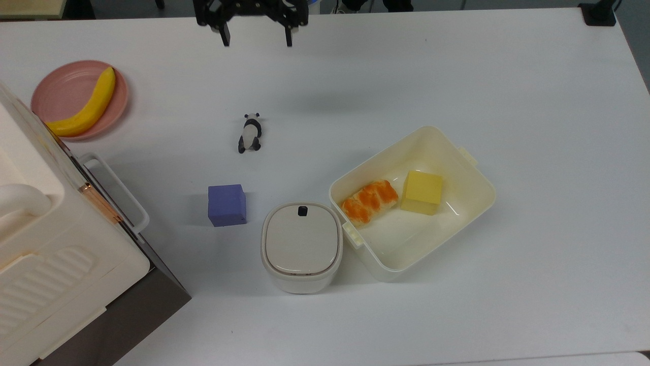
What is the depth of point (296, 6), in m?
0.593
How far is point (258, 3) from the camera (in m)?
0.582
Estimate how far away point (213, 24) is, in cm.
62.8
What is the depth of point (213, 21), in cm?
62.9
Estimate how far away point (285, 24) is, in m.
0.624
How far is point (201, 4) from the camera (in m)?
0.593
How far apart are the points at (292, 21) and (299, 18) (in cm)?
1.8
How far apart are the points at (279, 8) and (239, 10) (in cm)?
5.5
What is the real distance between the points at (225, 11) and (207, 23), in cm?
4.1
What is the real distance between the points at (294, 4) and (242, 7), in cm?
7.0
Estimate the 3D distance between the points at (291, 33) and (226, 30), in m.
0.096
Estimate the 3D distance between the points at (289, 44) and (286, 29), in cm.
3.0
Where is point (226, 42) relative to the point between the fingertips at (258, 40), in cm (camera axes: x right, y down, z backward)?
-4.5, 0.6, 1.1
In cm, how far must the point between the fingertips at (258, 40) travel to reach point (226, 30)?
4.8
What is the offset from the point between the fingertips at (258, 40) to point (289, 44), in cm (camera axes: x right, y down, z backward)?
4.7, 0.9, 1.1
